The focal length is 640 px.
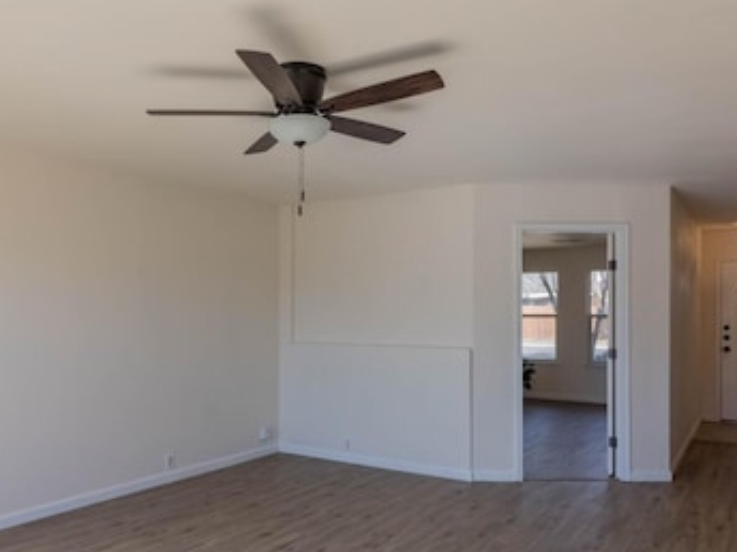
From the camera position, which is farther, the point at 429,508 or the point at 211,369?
the point at 211,369

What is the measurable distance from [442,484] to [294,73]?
12.2 feet

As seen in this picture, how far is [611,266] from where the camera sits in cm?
563

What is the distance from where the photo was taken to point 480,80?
10.2 feet

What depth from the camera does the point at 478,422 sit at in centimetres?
543

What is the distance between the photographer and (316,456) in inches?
241

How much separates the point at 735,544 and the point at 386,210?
11.8ft

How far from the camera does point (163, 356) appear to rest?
5.11 m

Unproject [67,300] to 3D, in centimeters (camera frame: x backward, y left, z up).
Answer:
(-439, 213, -18)

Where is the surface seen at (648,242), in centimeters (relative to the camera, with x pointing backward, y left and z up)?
(-556, -229, 26)

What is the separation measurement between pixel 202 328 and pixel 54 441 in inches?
63.3

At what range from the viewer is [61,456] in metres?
4.29

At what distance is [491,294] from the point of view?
5508 millimetres

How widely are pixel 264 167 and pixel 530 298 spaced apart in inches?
271

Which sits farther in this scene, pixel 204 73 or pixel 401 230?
pixel 401 230

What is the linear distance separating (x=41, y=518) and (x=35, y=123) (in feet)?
8.49

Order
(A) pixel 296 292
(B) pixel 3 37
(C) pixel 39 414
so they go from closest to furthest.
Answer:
(B) pixel 3 37 → (C) pixel 39 414 → (A) pixel 296 292

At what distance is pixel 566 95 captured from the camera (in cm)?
334

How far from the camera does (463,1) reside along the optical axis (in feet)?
7.69

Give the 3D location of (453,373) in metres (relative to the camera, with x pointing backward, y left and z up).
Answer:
(-5.53, -0.70, -0.84)

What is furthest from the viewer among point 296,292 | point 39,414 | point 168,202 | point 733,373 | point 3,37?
point 733,373

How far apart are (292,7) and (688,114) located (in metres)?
2.39

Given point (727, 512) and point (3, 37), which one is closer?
point (3, 37)
